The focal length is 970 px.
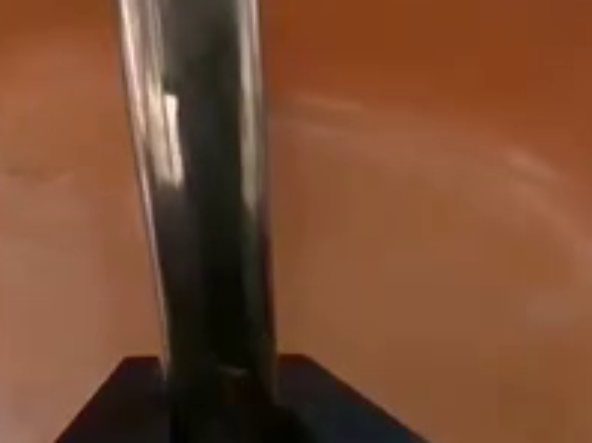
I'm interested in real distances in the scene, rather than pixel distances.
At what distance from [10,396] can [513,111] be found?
8.9cm

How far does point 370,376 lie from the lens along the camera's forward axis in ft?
0.493

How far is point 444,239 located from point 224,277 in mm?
73

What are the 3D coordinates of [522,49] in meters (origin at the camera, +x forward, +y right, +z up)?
(0.151, 0.032, 0.025)

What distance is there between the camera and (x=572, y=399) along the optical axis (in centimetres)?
15.5

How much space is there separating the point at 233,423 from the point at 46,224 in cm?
6.5

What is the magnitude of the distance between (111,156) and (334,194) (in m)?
0.036

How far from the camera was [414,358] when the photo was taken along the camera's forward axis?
0.152 metres

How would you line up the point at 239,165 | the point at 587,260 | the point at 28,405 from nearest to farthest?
the point at 239,165, the point at 28,405, the point at 587,260

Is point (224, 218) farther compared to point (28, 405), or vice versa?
point (28, 405)

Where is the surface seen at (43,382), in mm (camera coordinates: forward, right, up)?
(141, -38, -24)

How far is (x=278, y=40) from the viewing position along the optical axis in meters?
0.154

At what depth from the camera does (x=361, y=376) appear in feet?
0.492

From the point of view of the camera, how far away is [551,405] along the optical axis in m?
0.154

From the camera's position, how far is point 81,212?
0.149m

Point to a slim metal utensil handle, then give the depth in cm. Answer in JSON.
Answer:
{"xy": [185, 69], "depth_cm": 8.4}

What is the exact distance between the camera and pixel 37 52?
15.1 cm

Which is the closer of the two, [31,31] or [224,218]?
[224,218]
